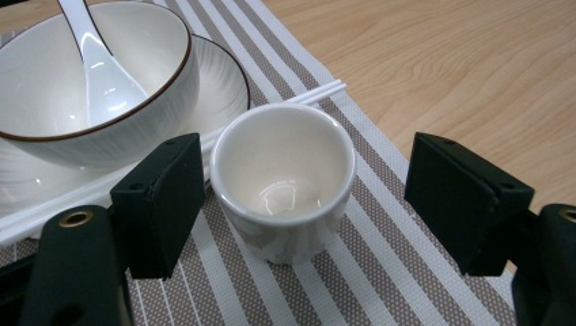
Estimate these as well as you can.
[request] From where this photo was taken, how far away is the striped placemat seen at (381,272)?
[reply] The striped placemat seen at (381,272) sits about 0.167 m away.
[request] I'm wondering how far the small white cup seen at (281,181) is from the striped placemat seen at (381,272).
[reply] About 0.078 m, straight-line.
[request] Compared with the spot at (280,35), is the small white cup seen at (281,181) farther from the camera? True or false?
[reply] False
[request] What's the camera depth reading for the spot at (472,49)?
[reply] It's roughly 0.268 m from the lens.
[request] What's the depth to the spot at (549,231)?
[reply] The depth is 0.063 m.
